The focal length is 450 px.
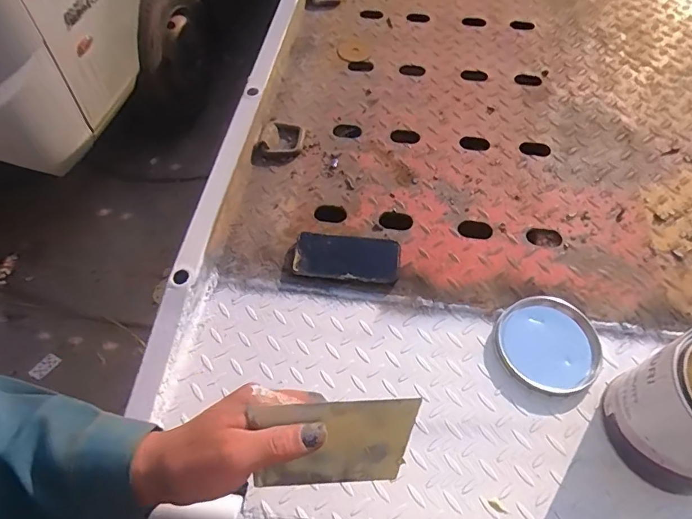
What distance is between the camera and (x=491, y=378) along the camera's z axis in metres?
0.599

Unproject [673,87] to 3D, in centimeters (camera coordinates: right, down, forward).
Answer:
(67.2, -35.4, 91.6)

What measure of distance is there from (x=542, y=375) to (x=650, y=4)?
3.294 ft

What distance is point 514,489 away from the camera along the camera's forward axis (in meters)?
0.524

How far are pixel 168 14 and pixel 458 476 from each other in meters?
2.271

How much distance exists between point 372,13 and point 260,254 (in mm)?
680

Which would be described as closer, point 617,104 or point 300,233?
point 300,233

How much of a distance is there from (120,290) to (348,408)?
5.435ft

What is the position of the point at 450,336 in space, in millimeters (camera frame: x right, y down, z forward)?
(148, 109, 633)

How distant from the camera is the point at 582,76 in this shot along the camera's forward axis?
3.062ft

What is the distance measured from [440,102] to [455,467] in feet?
2.164

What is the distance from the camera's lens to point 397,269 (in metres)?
0.679

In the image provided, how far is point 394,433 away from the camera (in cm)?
35.2

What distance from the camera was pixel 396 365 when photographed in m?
0.610

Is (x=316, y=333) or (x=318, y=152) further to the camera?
(x=318, y=152)

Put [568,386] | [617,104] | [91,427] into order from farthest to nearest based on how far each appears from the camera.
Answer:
[617,104], [568,386], [91,427]

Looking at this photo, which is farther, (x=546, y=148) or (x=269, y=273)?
(x=546, y=148)

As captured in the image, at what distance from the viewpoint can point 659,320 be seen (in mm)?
643

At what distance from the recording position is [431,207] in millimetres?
753

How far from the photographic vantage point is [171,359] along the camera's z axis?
596mm

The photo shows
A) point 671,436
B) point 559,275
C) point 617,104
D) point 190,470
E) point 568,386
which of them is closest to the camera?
point 190,470

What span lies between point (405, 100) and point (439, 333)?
488 millimetres

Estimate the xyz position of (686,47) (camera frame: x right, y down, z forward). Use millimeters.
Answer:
(751, -469, 986)
